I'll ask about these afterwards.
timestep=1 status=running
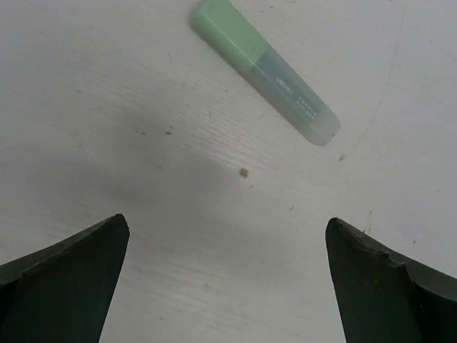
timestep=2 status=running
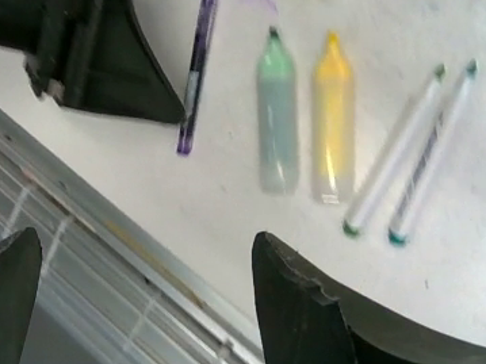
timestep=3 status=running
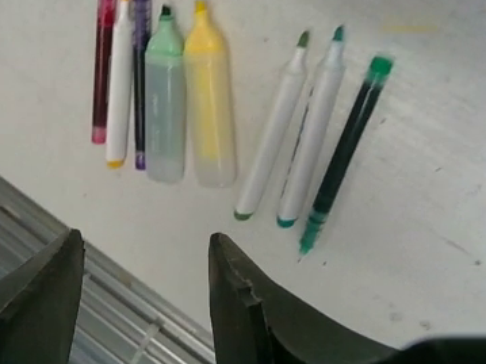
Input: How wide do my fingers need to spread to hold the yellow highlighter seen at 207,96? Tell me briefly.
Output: Roughly 2.3 centimetres.
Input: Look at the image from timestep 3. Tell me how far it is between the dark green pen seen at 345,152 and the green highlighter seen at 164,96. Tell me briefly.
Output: Approximately 10.2 centimetres.
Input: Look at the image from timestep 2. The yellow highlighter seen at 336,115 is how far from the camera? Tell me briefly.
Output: Maybe 31.6 centimetres.
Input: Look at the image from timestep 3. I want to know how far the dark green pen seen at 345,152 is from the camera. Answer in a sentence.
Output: It's about 26.7 centimetres away.
